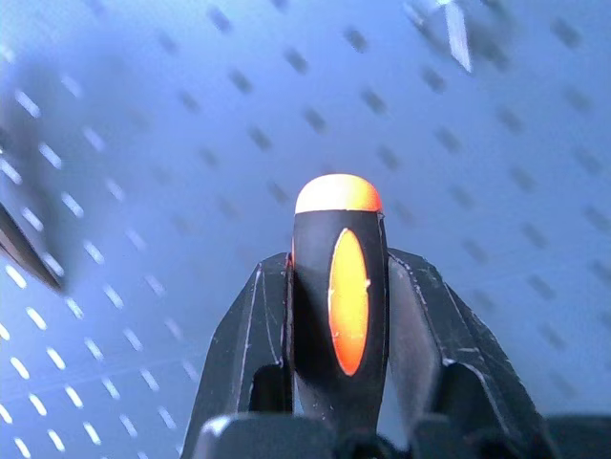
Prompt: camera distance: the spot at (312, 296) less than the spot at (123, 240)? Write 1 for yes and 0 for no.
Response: 1

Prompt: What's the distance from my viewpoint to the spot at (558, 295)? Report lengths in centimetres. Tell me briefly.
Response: Maybe 14.2 cm.

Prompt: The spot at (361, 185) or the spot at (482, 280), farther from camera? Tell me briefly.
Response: The spot at (482, 280), it's more distant.

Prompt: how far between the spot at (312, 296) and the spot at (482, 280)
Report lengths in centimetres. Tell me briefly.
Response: I get 8.8 cm.

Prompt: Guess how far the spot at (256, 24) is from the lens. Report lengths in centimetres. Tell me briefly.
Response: Looks like 13.6 cm.

